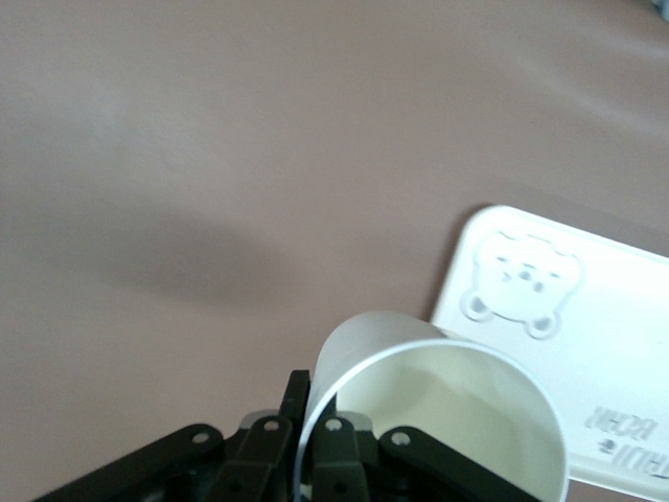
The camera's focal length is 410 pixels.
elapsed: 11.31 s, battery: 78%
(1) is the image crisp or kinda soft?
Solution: It's a bit soft and hazy, with low contrast on the surface.
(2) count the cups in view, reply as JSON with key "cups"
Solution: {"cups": 1}
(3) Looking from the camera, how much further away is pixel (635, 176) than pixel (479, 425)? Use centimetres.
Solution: 18.2
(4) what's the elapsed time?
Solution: 11.31 s
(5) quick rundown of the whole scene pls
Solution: A black gripper at the bottom edge has its fingers at the rim of a white cup, which is tipped so its open end shows. To the right is a white tray-like item with an embossed bear face and some raised lettering, seen upside down. Both are over a plain beige-brown surface with a soft shadow on the left.
